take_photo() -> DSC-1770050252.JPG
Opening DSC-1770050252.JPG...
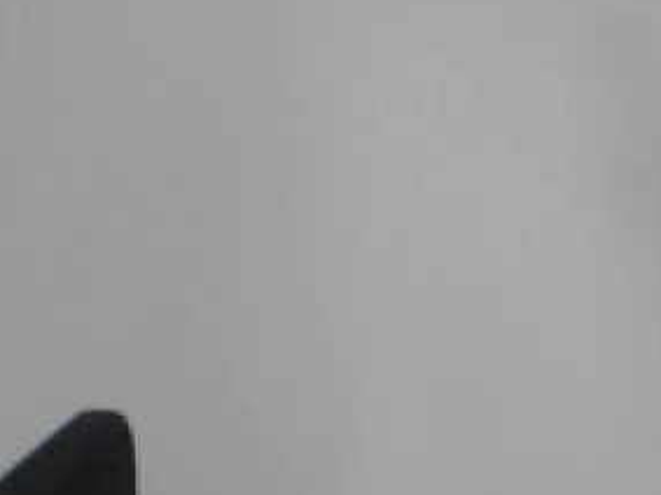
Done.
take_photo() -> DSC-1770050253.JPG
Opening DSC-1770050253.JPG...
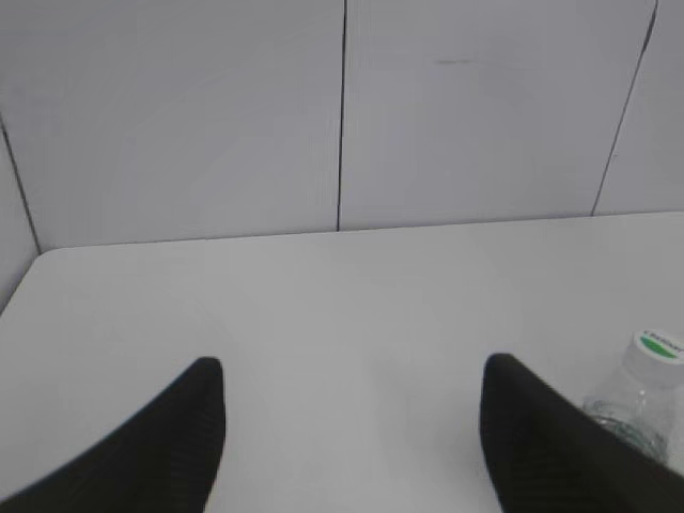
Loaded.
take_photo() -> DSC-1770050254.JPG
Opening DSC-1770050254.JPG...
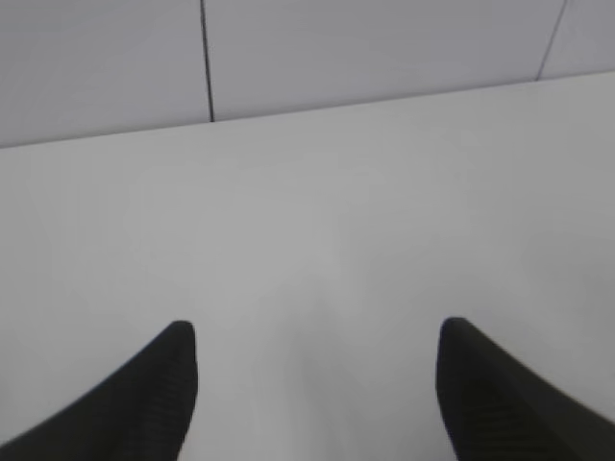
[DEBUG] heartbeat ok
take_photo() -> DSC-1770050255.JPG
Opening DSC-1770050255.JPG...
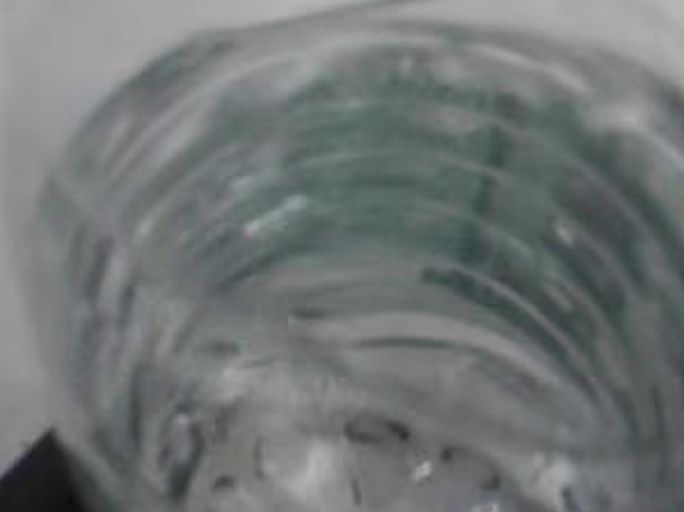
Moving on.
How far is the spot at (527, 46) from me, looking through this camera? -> Estimated at 255 millimeters.
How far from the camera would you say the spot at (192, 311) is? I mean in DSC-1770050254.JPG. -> Maybe 284 millimeters.
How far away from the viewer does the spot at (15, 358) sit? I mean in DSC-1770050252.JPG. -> Somewhere near 433 millimeters.
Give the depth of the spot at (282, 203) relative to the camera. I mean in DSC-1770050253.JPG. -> The spot at (282, 203) sits about 727 millimeters away.
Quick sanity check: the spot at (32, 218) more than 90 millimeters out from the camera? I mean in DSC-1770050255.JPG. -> yes
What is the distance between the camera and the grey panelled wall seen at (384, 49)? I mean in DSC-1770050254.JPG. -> Approximately 499 millimeters.
